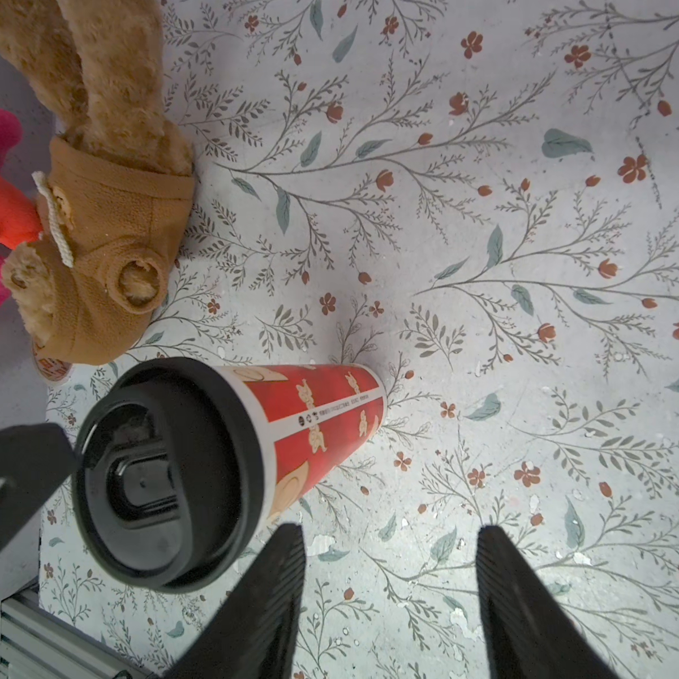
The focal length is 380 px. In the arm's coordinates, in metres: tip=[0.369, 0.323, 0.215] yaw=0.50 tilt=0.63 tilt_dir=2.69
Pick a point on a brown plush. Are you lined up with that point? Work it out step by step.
Brown plush: at (85, 48)
Going straight down, the gripper lands at: (496, 418)
Offset right in the picture ~ -0.267 m
Offset up in the picture ~ 0.245 m
Picture right, in the arm's axes = (cos(yaw), sin(yaw)) = (cos(0.50), sin(0.50)) = (0.878, 0.479)
Picture up, in the arm's axes = (-sin(yaw), cos(yaw)) = (-0.479, 0.878)
Move = offset right * picture right + offset up * picture up = -0.267 * (0.878, 0.479) + 0.245 * (-0.479, 0.878) = (-0.352, 0.087) m
Goal = tip + move = (0.369, 0.323) + (-0.352, 0.087) = (0.017, 0.410) m
Length of the move = sqrt((-0.352)**2 + 0.087**2) = 0.363 m
Lined up (within 0.02 m)? 0.363 >= 0.02, so no
